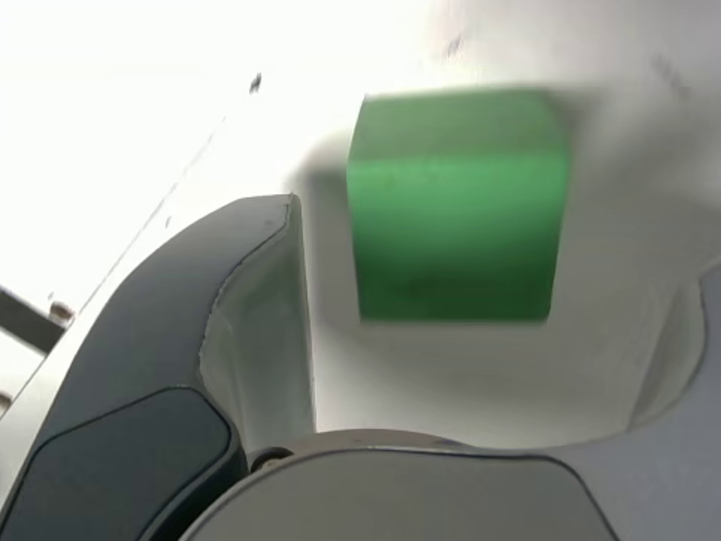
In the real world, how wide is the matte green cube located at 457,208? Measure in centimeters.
4.0 centimeters

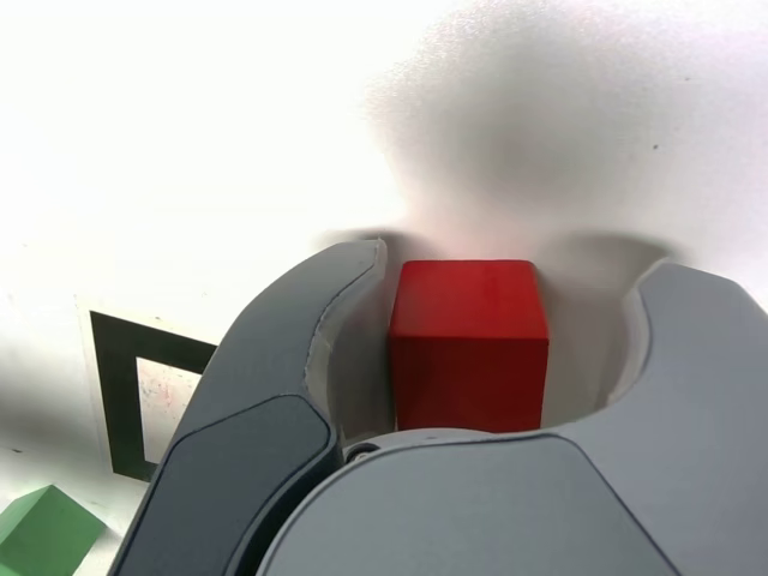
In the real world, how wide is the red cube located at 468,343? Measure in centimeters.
3.8 centimeters

